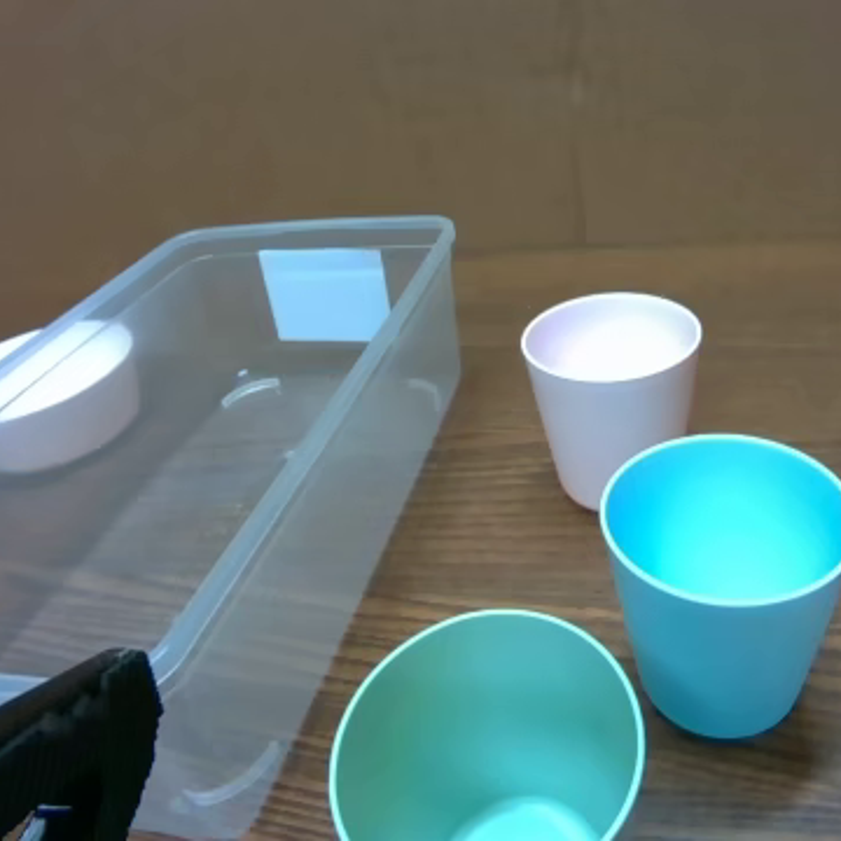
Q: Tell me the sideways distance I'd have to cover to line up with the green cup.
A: 0.005m to the left
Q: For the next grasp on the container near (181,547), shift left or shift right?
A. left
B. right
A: A
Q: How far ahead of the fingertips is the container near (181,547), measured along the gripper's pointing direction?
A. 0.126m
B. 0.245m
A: B
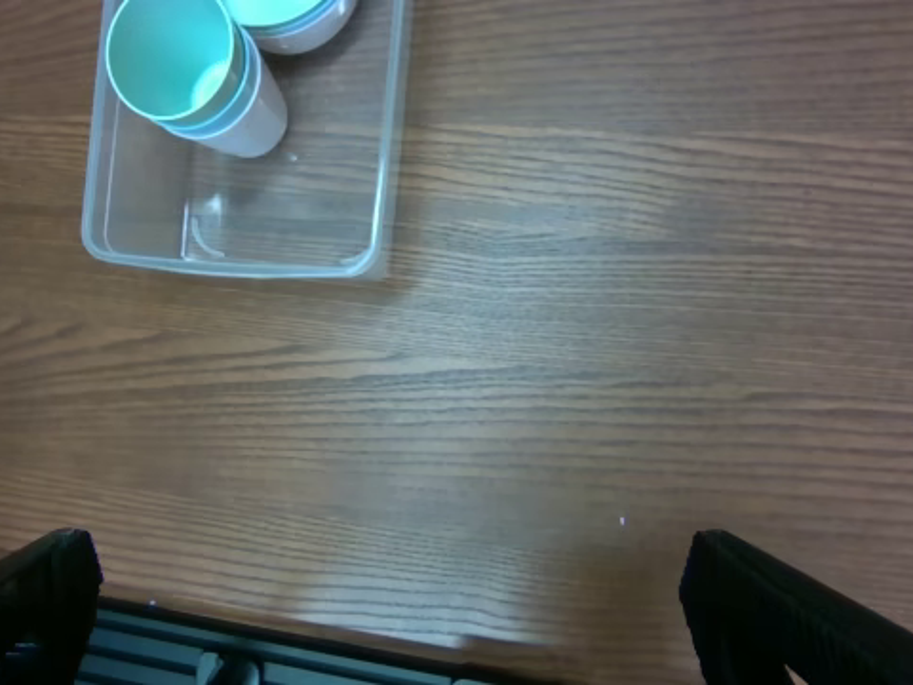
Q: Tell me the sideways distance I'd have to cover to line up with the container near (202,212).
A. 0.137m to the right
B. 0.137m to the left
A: B
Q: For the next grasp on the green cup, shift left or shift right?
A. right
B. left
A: B
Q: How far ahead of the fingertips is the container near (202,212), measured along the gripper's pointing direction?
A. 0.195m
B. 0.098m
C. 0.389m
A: C
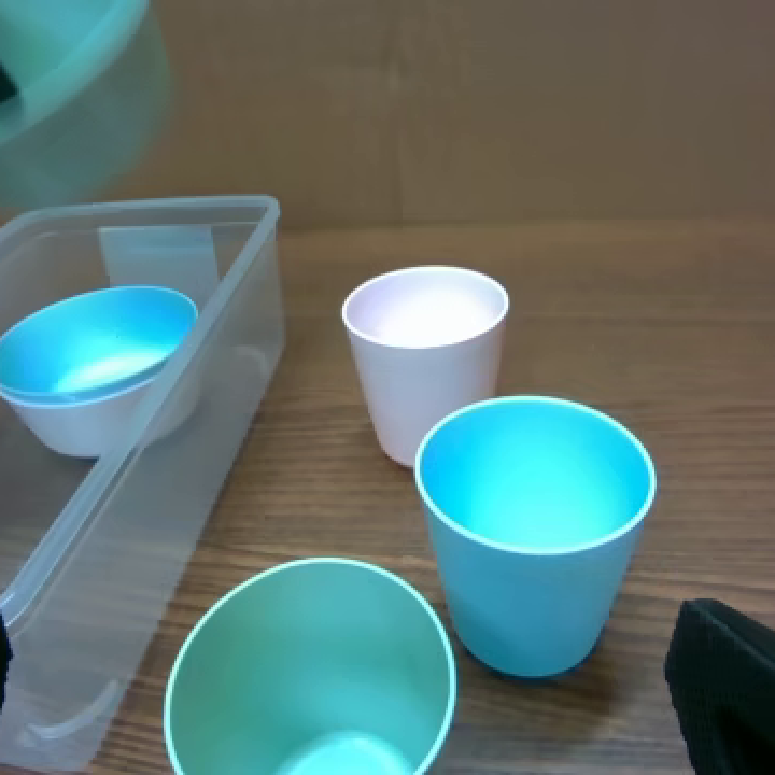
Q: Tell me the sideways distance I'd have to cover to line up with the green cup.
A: 0.005m to the left
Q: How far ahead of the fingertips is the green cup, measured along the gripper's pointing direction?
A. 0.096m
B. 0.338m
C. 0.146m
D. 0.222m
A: A
